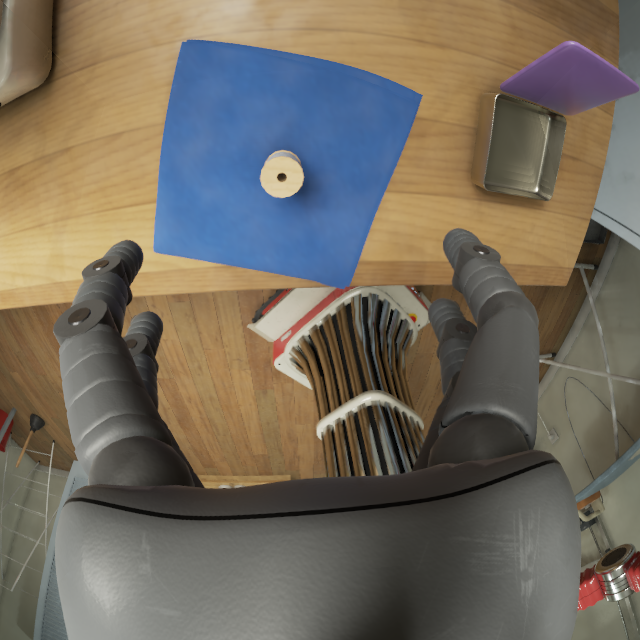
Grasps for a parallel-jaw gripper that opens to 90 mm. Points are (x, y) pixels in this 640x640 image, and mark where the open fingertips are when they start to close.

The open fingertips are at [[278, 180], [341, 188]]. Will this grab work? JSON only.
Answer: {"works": false, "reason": "finger_hits_object"}

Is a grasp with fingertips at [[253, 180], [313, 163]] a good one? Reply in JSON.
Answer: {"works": true}

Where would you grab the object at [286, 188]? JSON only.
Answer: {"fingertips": [[249, 168], [314, 173]]}

